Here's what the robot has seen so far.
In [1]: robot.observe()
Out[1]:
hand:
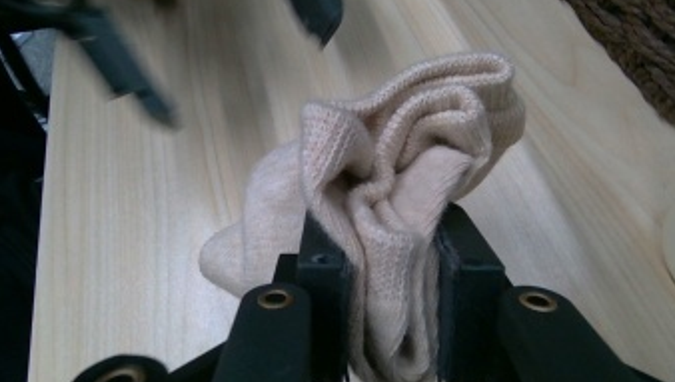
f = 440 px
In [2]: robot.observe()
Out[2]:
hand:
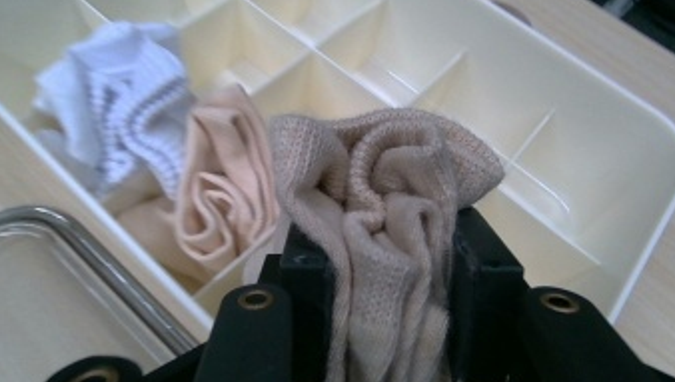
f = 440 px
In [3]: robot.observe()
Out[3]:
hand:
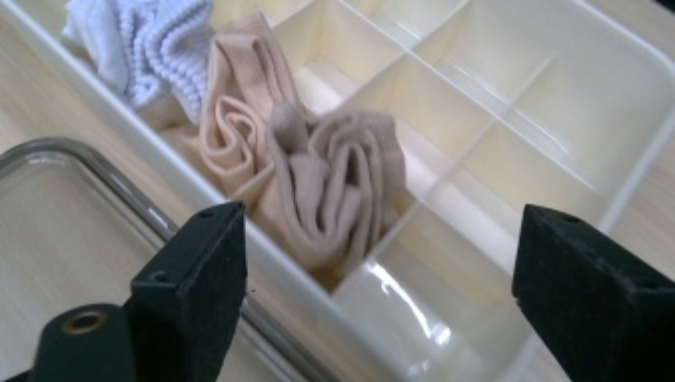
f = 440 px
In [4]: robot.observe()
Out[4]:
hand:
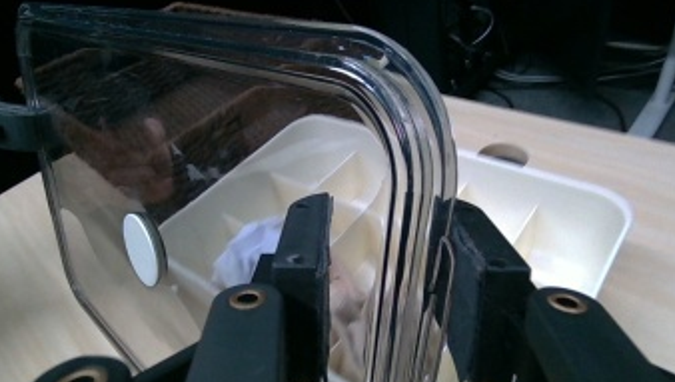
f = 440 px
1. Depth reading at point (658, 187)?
14.7 in
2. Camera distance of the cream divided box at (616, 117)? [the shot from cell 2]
8.3 in
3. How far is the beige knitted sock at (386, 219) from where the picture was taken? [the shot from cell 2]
3.5 in
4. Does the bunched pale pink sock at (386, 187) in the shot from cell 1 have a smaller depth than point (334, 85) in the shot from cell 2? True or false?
true
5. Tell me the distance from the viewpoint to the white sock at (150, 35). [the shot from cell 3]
7.0 in
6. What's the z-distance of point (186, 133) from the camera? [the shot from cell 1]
8.0 in
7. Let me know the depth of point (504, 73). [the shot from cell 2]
9.4 in
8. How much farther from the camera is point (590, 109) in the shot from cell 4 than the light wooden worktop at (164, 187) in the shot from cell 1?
53.3 in
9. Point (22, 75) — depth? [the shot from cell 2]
9.0 in
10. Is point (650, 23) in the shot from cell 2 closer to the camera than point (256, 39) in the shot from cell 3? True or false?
false
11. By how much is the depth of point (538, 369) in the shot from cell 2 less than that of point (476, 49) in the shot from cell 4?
61.1 in
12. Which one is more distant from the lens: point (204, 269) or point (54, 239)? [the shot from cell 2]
point (54, 239)
